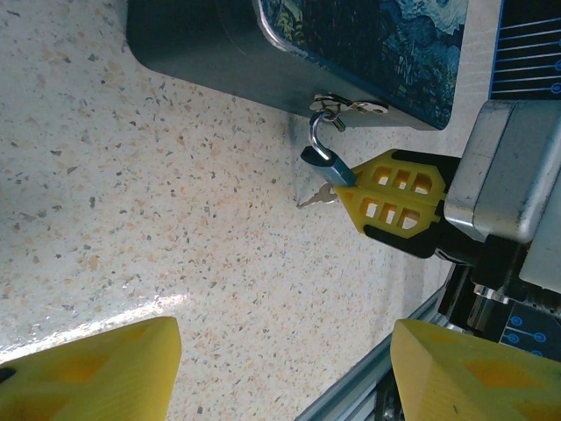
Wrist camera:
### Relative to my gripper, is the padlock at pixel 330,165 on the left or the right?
Right.

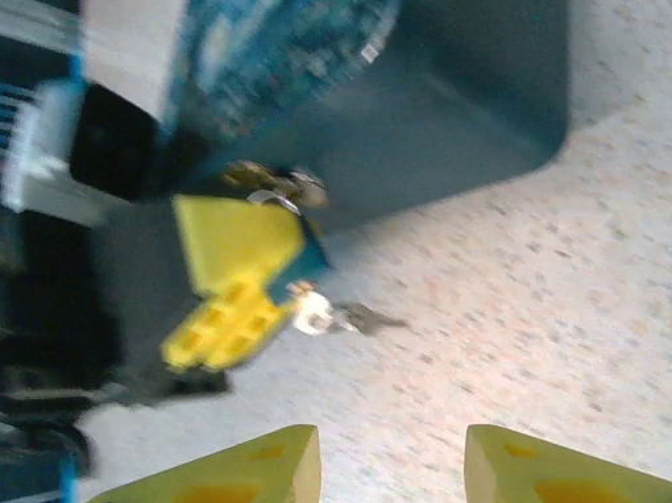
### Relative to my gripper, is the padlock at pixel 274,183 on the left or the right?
Left.

